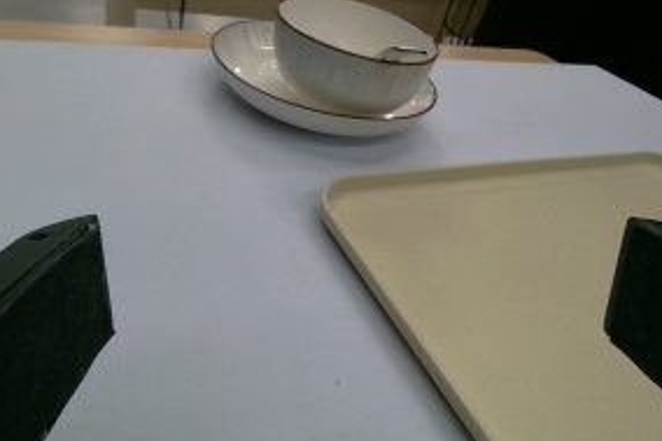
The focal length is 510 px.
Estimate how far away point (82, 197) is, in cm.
26.0
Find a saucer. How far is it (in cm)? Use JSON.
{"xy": [245, 40], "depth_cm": 42.6}
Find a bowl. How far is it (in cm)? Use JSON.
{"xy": [348, 29], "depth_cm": 39.7}
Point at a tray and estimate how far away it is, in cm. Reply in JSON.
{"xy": [481, 243], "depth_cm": 30.0}
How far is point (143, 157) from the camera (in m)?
0.300
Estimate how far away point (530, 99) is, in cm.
53.2
